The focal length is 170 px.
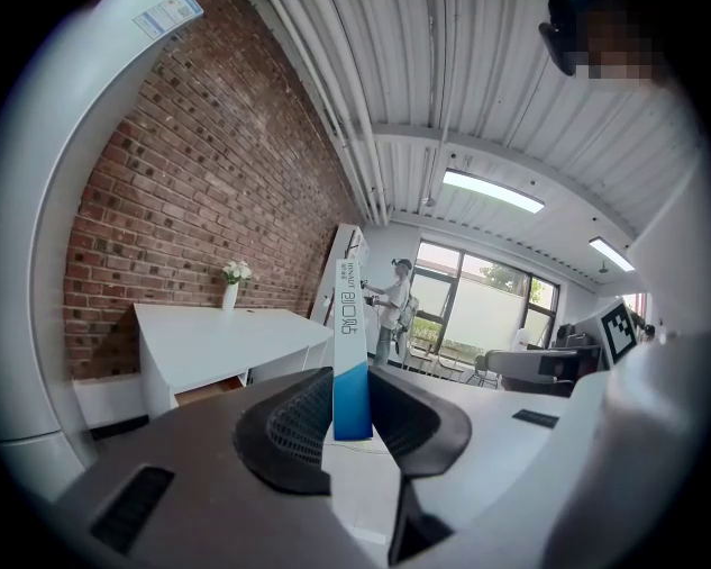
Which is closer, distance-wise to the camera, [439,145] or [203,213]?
[203,213]

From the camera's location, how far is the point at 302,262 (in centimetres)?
172.8

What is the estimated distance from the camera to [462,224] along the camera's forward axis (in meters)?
2.975

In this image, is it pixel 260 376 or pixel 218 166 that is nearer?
pixel 218 166

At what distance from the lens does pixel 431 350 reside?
312.9 cm

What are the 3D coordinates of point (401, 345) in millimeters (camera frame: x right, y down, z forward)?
(684, 907, 2396)

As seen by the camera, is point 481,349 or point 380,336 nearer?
point 380,336

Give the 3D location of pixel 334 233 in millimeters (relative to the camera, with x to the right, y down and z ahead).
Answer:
(-288, -698, 2242)

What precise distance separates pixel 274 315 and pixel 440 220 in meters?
3.322

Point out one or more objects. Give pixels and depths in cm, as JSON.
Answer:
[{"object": "box", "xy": [348, 345], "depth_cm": 10.5}]

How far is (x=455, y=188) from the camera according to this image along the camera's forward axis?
2139mm

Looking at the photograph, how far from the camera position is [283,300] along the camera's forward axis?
159.1 cm

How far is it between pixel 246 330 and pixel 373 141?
6.265 feet

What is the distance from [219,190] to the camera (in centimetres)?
71.1

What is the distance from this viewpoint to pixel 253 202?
95.4cm

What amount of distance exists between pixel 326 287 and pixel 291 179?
1.273m

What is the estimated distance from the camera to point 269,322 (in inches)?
41.71

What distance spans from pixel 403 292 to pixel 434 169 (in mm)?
1604
